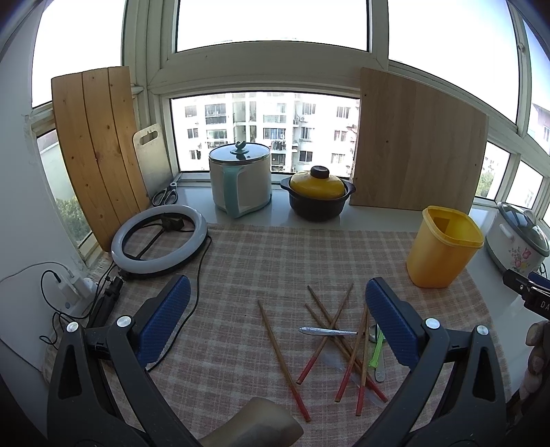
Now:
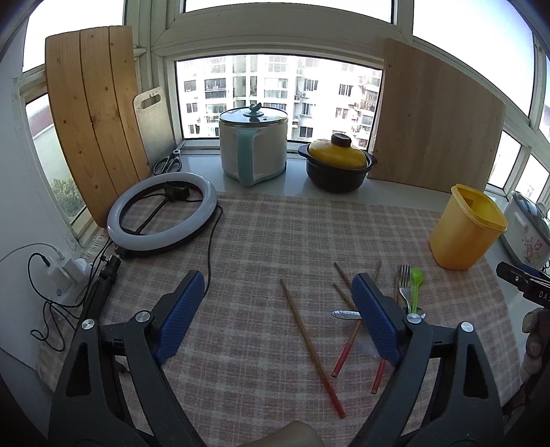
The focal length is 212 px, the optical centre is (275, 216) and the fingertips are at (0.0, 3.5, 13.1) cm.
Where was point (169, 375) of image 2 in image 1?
[160, 376]
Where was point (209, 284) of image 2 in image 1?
[197, 303]
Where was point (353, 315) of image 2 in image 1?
[320, 331]
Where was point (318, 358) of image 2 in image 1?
[286, 368]
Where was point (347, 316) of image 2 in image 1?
[314, 332]
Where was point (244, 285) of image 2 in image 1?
[227, 304]
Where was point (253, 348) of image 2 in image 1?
[231, 356]
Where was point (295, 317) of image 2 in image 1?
[268, 332]
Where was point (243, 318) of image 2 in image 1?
[224, 332]
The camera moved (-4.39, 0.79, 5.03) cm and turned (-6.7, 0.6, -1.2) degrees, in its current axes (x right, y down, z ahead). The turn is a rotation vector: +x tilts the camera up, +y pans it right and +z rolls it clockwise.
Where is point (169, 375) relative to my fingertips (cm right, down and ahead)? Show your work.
Same point in image 1: (160, 376)
Lens distortion: too large to triangulate
Estimated depth ≈ 18.5 cm
Right of the camera ≈ -13.4 cm
Down from the camera ≈ 19.9 cm
From the fingertips = (right, down, depth) - fingertips = (-13.4, 19.9, 18.5) - (0.0, 3.5, 13.1) = (-13.4, 16.4, 5.4) cm
Is that point where the fingertips would close? no
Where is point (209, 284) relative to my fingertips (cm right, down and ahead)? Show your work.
Same point in image 1: (197, 303)
Lens distortion: too large to triangulate
Estimated depth ≈ 28.9 cm
Right of the camera ≈ -9.7 cm
Down from the camera ≈ 10.0 cm
From the fingertips = (right, down, depth) - fingertips = (-9.7, 10.0, 28.9) - (0.0, 3.5, 13.1) = (-9.7, 6.5, 15.8) cm
Is that point where the fingertips would close? no
